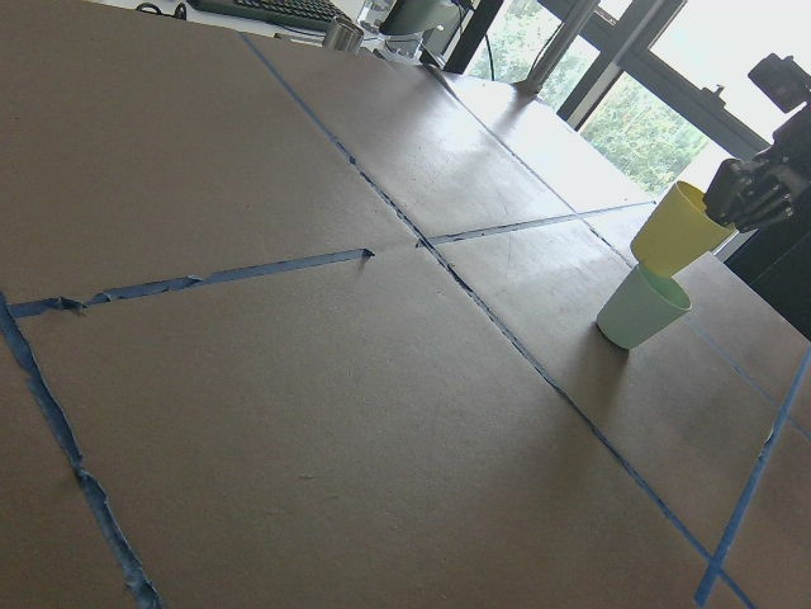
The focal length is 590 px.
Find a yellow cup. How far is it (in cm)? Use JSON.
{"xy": [679, 231], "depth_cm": 59.4}
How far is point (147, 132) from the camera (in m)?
0.516
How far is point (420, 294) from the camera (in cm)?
55.1
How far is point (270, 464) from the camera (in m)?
0.349
